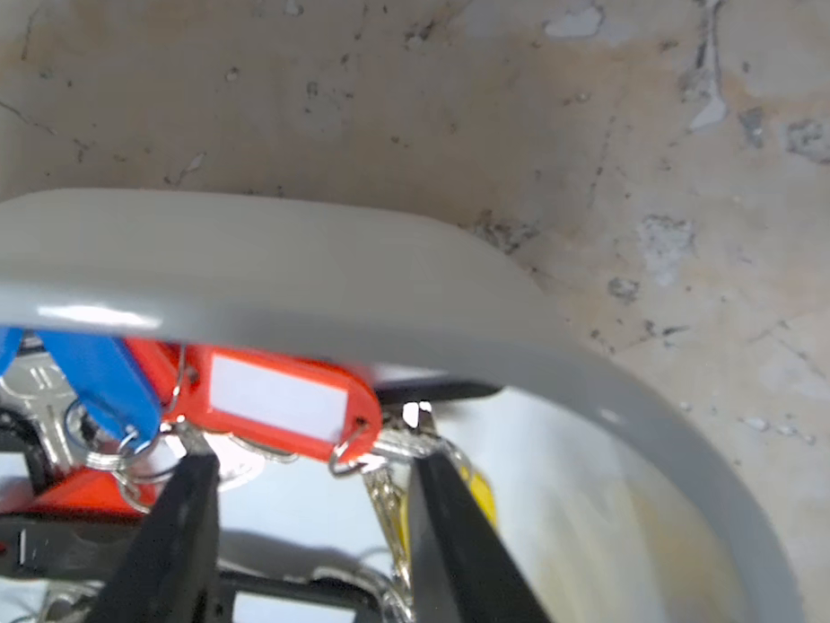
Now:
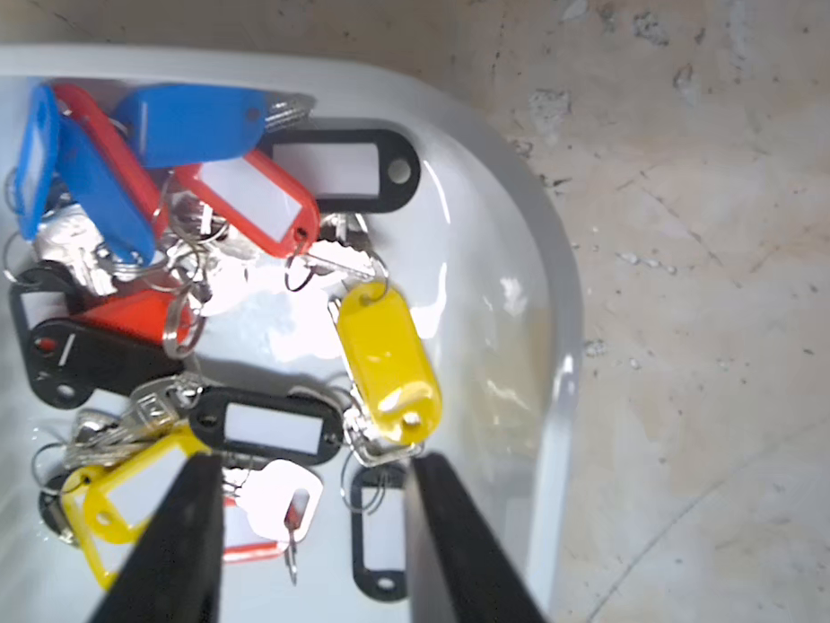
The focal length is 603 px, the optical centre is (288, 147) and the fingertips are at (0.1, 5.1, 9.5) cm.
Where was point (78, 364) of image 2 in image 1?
[41, 561]
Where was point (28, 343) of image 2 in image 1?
out of view
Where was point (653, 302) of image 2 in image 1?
[781, 475]
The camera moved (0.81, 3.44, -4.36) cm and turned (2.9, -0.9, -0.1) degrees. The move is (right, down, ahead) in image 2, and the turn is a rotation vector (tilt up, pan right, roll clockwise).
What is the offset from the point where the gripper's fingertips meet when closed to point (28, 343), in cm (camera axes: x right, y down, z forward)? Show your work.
Same point in image 1: out of view, so can't triangulate
Depth ≈ 18.3 cm
Right of the camera ≈ -7.9 cm
Down from the camera ≈ 5.6 cm
From the fingertips = (right, down, depth) − fingertips = (-7.9, 5.6, 18.3) − (0.1, 5.1, 9.5) = (-8.0, 0.5, 8.8) cm
If I closed now, would that point be between the fingertips? no
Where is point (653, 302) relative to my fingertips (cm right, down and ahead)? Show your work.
Same point in image 1: (781, 475)
Lens distortion: small
With the camera's turn undone = (781, 475) rotated by (-2.9, 0.9, 0.1) degrees = (812, 521)
Shift in y = 521 − 302 = 219 px
Pixels from centre = 521 − 147 = 374 px
Depth = (focal length × move down − pixels from centre × move ahead) ÷ shift = (603 × 3.44 − 374 × (-4.36)) ÷ 219 = (2074.32 − (-1630.64)) ÷ 219 = 3704.96 ÷ 219 = 16.9 cm
Right of the camera ≈ 10.2 cm
Down from the camera ≈ 4.1 cm
From the fingertips = (right, down, depth) − fingertips = (10.2, 4.1, 16.9) − (0.1, 5.1, 9.5) = (10.1, -1.0, 7.4) cm
If I closed now, would that point be between the fingertips? no
